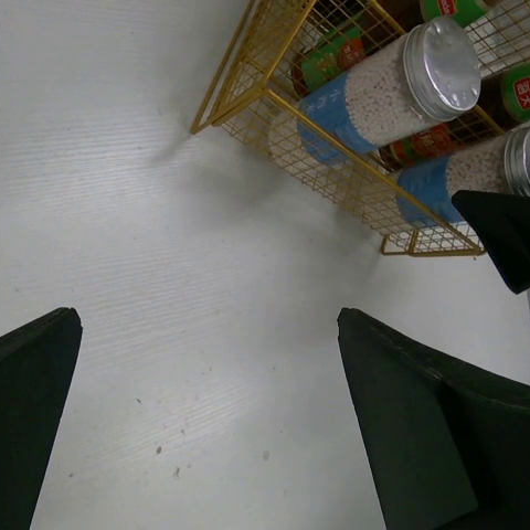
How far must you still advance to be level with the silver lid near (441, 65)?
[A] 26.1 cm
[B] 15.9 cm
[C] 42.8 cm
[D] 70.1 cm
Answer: [B] 15.9 cm
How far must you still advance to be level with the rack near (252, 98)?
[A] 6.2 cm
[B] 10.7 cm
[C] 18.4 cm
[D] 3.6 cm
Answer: [C] 18.4 cm
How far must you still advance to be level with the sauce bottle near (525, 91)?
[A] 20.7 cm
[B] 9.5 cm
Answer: [A] 20.7 cm
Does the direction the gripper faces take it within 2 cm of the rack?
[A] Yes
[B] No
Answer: [B] No
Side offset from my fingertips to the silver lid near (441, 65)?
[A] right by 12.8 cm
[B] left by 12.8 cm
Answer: [A] right by 12.8 cm
